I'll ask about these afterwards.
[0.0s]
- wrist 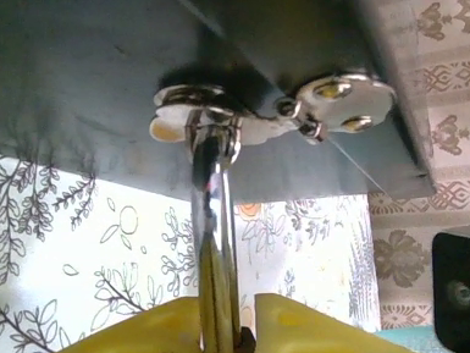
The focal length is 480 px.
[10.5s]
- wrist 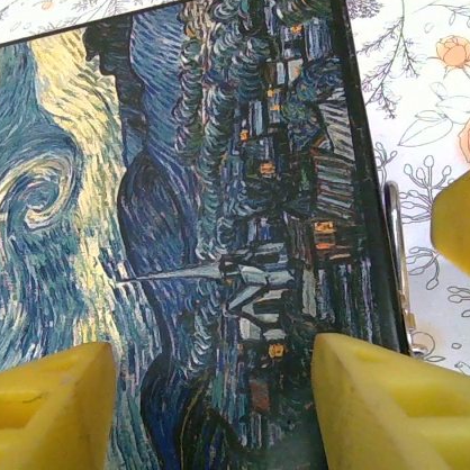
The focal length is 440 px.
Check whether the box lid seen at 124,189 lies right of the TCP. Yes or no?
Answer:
no
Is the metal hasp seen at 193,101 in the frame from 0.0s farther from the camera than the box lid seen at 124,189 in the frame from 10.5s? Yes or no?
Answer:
no
